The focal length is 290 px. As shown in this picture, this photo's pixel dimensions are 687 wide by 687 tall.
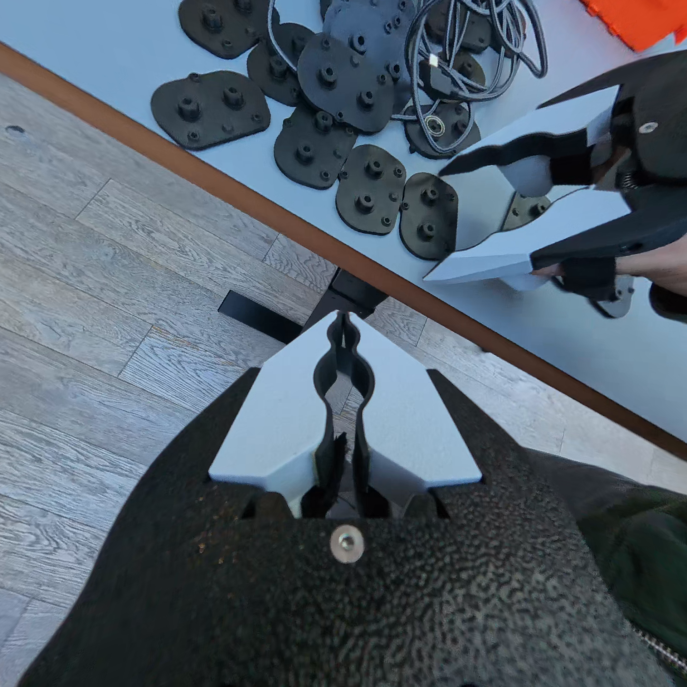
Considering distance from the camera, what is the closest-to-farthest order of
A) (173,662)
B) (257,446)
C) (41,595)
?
(173,662) → (257,446) → (41,595)

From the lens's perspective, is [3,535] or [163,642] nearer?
[163,642]

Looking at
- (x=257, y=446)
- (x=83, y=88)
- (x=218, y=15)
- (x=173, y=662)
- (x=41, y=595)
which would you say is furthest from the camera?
(x=41, y=595)

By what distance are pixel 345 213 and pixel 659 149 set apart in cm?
15.6

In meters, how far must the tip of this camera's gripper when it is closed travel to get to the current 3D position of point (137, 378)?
0.85

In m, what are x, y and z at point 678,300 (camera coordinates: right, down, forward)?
(0.213, -0.027, 0.183)

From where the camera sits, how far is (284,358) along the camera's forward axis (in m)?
0.10

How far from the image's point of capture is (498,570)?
1.83 inches

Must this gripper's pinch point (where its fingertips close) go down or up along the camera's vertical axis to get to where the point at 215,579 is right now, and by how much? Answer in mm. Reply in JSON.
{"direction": "down", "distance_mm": 52}

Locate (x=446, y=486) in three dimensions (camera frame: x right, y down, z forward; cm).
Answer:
(2.2, 3.1, 6.3)

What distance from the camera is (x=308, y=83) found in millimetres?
195

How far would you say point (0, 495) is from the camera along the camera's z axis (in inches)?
26.49

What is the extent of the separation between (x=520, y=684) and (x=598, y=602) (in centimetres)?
2.1

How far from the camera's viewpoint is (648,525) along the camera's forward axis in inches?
7.28

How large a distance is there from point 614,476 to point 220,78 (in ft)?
1.51

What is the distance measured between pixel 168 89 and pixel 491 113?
0.26 metres

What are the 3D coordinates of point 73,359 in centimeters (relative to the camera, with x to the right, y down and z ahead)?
(-70.7, 4.3, 75.4)

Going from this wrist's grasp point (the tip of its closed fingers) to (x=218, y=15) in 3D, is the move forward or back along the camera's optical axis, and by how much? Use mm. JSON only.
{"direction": "forward", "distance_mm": 39}

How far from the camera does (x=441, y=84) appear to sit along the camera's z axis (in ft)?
0.66

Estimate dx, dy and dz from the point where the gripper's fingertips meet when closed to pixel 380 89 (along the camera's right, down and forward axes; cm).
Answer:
(2.7, -17.0, 5.8)

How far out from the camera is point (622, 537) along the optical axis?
188mm

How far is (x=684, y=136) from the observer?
0.404ft

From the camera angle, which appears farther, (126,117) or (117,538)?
(126,117)

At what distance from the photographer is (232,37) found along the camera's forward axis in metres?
0.20

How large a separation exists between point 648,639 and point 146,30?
1.467 feet

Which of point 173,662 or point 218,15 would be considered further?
point 218,15

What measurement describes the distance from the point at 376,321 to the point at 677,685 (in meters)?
0.91
